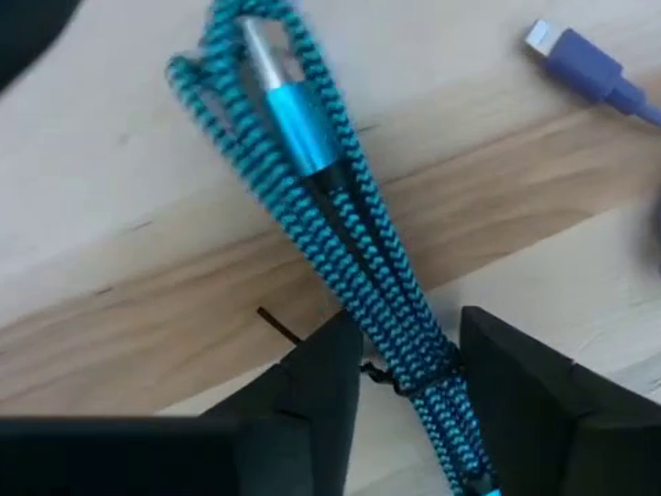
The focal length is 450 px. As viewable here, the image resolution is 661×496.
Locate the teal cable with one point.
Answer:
(302, 126)

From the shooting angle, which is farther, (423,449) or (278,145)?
(423,449)

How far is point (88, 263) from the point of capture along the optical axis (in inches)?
3.78

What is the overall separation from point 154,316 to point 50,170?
0.115 ft

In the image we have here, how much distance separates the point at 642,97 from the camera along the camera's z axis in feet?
0.284

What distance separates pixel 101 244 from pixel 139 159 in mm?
19

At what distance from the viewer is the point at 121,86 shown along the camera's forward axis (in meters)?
0.089

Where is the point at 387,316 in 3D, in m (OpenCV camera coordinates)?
(0.011, 0.013, 0.087)

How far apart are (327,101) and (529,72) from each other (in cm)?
4.4

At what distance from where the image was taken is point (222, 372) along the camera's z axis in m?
0.102

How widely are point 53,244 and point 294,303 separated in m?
0.050

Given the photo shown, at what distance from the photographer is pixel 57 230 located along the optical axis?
9.5 centimetres

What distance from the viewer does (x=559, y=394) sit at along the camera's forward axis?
6.1 cm

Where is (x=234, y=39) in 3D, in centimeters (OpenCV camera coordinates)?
(-1.6, -3.4, 7.5)

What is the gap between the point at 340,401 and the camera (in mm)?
78

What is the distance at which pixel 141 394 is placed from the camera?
0.103m
